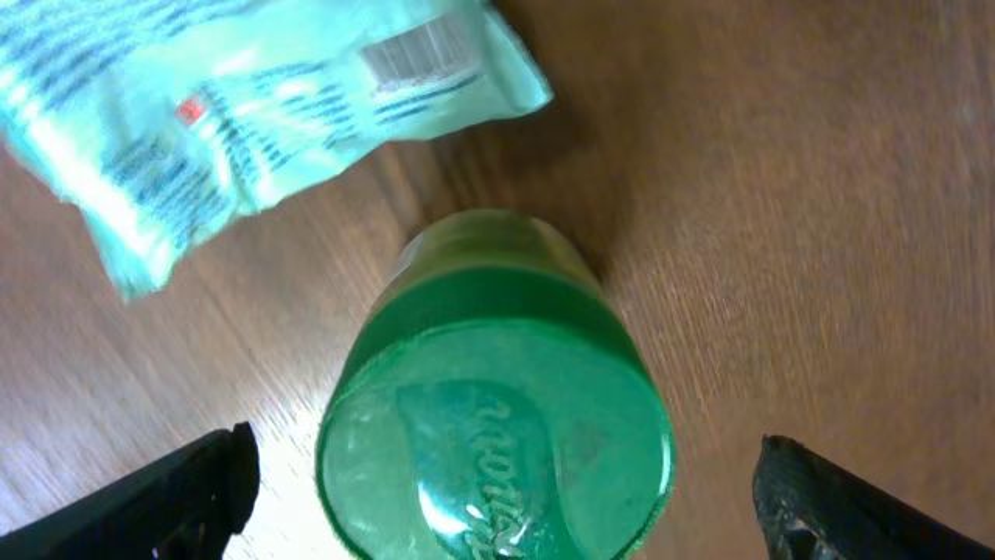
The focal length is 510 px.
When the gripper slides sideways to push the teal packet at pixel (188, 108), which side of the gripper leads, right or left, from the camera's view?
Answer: Left.
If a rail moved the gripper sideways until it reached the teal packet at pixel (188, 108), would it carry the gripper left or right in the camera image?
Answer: Left.
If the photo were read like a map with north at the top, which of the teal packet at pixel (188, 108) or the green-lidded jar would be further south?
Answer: The green-lidded jar.
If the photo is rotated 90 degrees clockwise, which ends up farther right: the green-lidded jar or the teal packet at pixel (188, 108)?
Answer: The teal packet.
